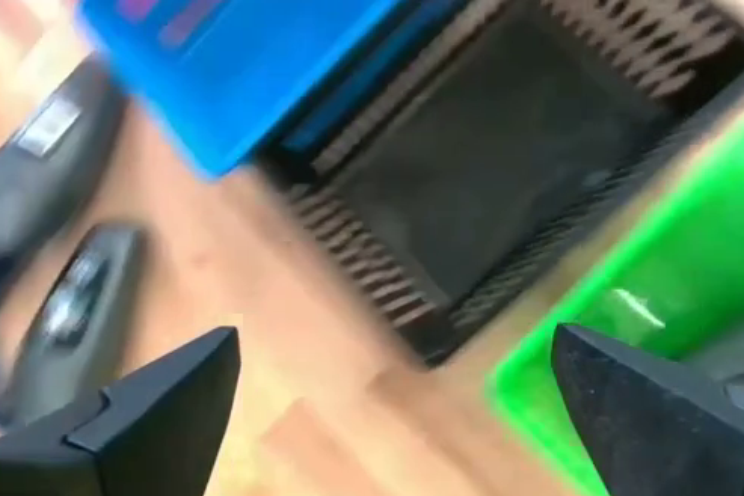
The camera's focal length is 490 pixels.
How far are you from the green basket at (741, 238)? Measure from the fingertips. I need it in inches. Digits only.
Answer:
6.7
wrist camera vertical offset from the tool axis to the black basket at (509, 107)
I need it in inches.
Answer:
1.9 up
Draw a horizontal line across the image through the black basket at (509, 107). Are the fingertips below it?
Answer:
yes
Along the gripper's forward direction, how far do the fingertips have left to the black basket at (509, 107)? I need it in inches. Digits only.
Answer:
5.5
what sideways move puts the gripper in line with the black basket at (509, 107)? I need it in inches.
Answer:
2.2 right
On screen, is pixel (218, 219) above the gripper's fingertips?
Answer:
yes
